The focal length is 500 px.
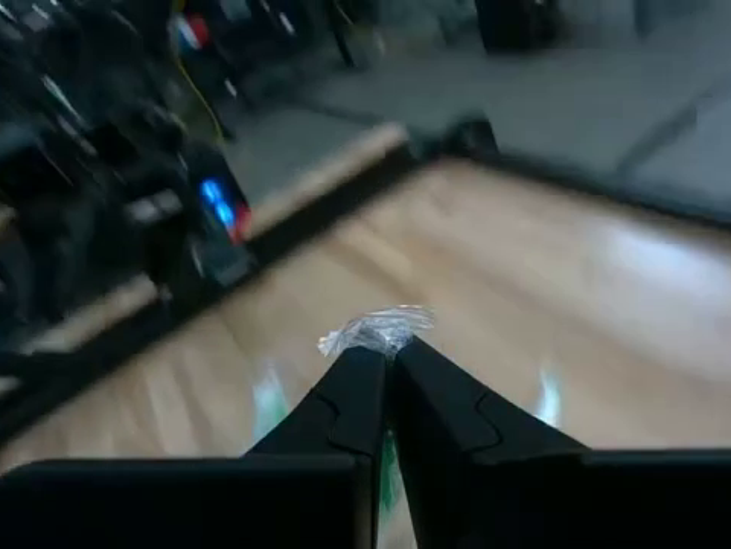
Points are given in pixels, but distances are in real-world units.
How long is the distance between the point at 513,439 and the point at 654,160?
2115mm

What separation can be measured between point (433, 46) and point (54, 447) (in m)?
3.974

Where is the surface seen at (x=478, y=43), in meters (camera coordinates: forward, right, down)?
(3.510, 0.801, -1.635)

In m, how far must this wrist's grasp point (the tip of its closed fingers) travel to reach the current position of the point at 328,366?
0.325

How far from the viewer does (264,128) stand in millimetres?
3685

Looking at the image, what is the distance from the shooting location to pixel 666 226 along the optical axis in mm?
419

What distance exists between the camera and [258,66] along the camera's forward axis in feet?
12.710

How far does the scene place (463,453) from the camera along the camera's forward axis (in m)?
0.063

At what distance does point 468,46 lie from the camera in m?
3.550

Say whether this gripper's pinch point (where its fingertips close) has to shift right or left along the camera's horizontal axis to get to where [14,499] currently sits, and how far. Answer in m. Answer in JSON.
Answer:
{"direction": "left", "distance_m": 0.032}

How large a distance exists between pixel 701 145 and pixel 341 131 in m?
1.919

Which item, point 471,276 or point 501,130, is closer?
point 471,276

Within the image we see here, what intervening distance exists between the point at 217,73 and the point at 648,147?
119.59 inches

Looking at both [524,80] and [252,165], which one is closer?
[524,80]

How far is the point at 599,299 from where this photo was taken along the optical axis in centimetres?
38.6

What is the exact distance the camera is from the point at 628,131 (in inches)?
80.52

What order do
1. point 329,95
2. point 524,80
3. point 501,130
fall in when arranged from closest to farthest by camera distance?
point 501,130, point 524,80, point 329,95

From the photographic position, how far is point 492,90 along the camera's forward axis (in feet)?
9.240

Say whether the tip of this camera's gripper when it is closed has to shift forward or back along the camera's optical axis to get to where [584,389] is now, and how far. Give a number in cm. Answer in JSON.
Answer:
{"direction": "forward", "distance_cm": 22.2}

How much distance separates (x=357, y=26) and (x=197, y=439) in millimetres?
4340

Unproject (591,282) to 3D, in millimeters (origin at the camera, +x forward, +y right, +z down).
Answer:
(400, 180, 7)

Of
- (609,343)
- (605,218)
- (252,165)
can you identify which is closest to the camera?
(609,343)

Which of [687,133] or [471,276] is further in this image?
[687,133]

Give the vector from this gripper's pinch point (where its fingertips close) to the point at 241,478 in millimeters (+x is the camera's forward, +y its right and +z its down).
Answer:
(-75, -15, -3)

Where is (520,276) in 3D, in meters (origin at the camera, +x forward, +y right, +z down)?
(0.433, 0.133, 0.002)

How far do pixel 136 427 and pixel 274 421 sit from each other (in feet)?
0.483

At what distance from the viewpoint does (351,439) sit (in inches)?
2.44
